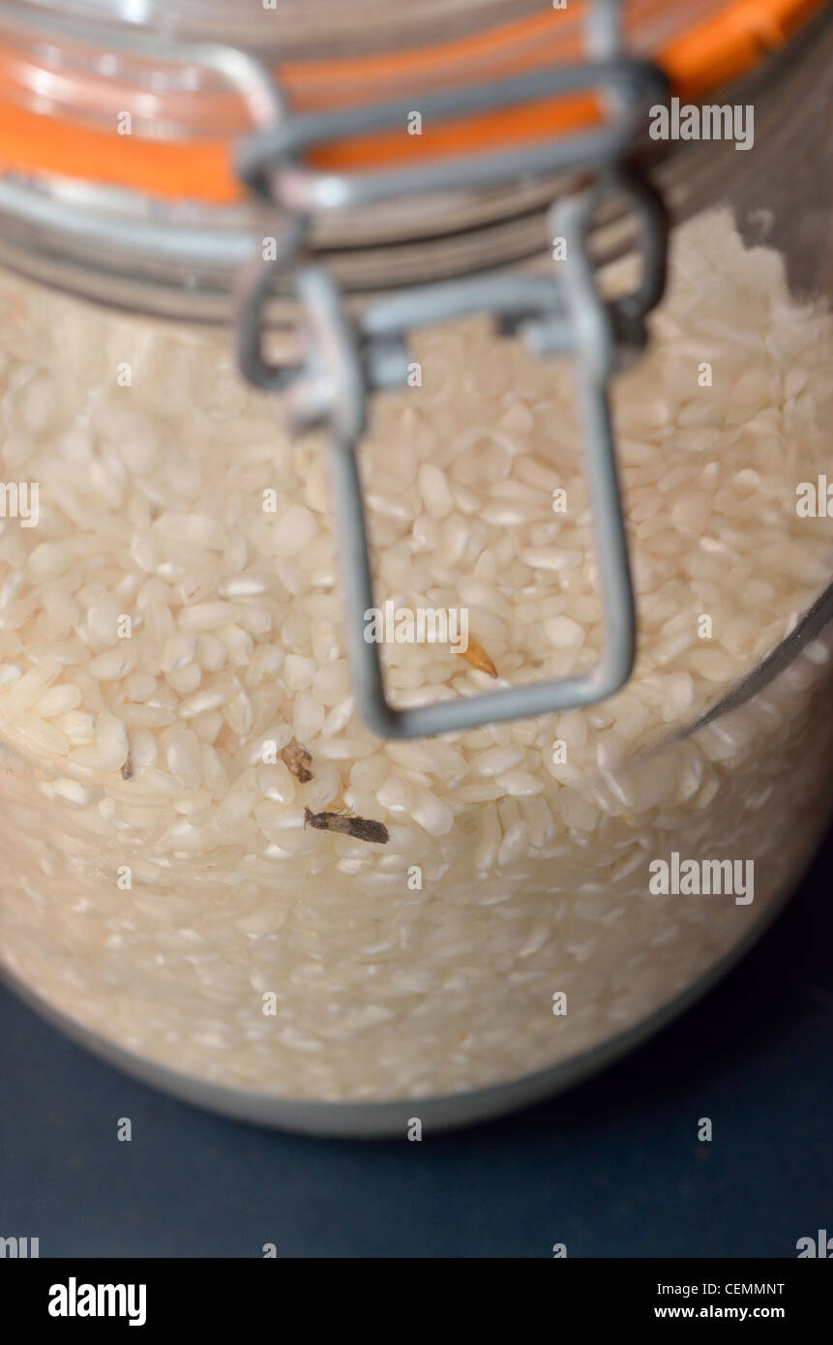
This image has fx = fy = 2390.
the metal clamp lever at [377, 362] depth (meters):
0.251
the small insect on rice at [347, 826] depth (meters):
0.310
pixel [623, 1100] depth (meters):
0.405
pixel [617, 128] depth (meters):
0.249
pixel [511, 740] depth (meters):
0.311
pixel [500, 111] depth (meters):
0.254
